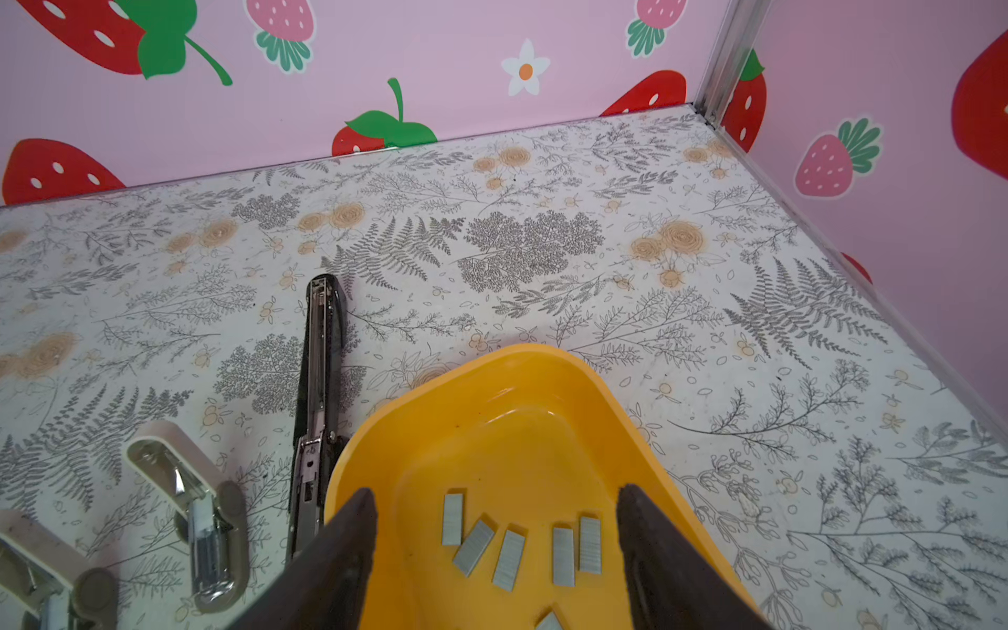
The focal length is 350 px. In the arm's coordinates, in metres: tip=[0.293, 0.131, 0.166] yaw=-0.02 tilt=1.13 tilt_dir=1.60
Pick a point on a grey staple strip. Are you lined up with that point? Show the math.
Grey staple strip: pixel (470, 552)
Going straight down, the gripper lands at: (518, 557)
Gap right in the picture ≈ -0.028 m
Gap up in the picture ≈ 0.002 m
Picture right, in the arm's axes = (cos(yaw), sin(yaw)) = (cos(-0.02), sin(-0.02)) = (1.000, -0.020)
Picture up, in the arm's axes = (-sin(yaw), cos(yaw)) = (0.020, 1.000)
Move = gap right × picture right + gap up × picture up = -0.028 × (1.000, -0.020) + 0.002 × (0.020, 1.000) = (-0.028, 0.003) m
Goal = tip + move = (0.293, 0.131) + (-0.028, 0.003) = (0.265, 0.134) m
Distance to move = √((-0.028)² + 0.003²) = 0.028 m
Lined up (within 0.02 m)? 0.028 ≥ 0.02, so no
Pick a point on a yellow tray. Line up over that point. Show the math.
Yellow tray: pixel (516, 431)
Going straight down, the gripper lands at: (518, 557)
Gap right in the picture ≈ 0.002 m
Gap up in the picture ≈ 0.071 m
Picture right, in the arm's axes = (cos(yaw), sin(yaw)) = (cos(-0.02), sin(-0.02)) = (1.000, -0.020)
Picture up, in the arm's axes = (-sin(yaw), cos(yaw)) = (0.020, 1.000)
Move = gap right × picture right + gap up × picture up = 0.002 × (1.000, -0.020) + 0.071 × (0.020, 1.000) = (0.003, 0.071) m
Goal = tip + move = (0.293, 0.131) + (0.003, 0.071) = (0.296, 0.202) m
Distance to move = √(0.003² + 0.071²) = 0.071 m
Lined up before moving (within 0.02 m)? 0.071 ≥ 0.02, so no
